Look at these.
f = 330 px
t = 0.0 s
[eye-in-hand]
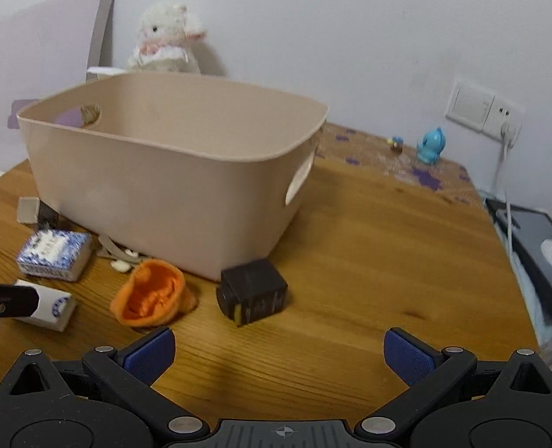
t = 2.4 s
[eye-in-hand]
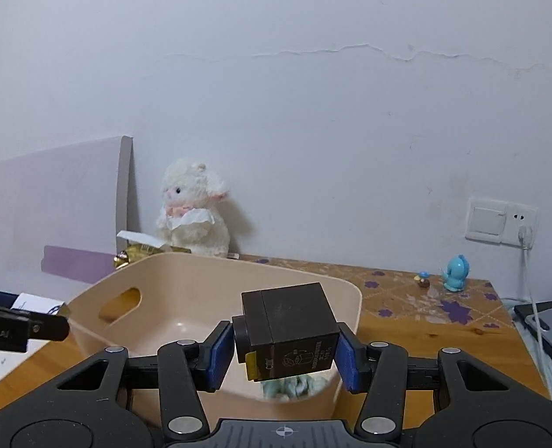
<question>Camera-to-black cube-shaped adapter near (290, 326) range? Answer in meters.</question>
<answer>0.121 m</answer>
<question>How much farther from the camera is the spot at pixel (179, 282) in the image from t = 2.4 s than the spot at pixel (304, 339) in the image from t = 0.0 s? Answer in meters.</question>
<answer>0.220 m</answer>
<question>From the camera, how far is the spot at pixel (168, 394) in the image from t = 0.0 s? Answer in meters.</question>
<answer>0.180 m</answer>
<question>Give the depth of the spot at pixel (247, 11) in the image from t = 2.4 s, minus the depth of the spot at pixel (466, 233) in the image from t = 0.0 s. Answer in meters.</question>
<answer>0.207 m</answer>
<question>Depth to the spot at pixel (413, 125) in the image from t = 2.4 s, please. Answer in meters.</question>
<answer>0.578 m</answer>
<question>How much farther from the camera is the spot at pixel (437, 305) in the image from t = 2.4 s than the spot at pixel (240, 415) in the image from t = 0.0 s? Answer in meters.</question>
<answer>0.338 m</answer>
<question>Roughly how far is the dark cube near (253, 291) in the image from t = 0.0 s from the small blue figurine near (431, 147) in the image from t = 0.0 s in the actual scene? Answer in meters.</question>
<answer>0.488 m</answer>
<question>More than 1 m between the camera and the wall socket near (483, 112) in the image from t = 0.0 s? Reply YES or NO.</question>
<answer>NO</answer>
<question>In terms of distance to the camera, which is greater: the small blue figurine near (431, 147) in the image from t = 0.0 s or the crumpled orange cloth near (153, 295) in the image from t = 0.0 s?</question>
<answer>The small blue figurine</answer>
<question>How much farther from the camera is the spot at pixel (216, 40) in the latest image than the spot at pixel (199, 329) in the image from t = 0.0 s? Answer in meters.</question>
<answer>0.408 m</answer>
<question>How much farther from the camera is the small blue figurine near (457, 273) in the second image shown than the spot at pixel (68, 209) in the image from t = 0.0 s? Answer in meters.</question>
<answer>0.275 m</answer>
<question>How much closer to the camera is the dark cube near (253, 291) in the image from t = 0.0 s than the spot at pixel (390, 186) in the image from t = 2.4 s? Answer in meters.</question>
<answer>0.401 m</answer>
